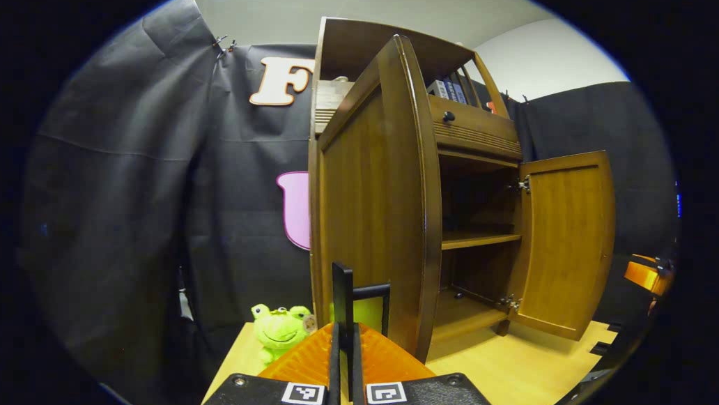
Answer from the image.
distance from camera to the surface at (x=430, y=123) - 13.8 cm
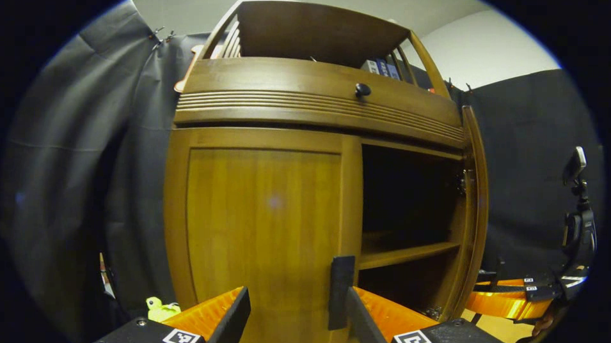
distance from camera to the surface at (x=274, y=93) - 27.5 cm
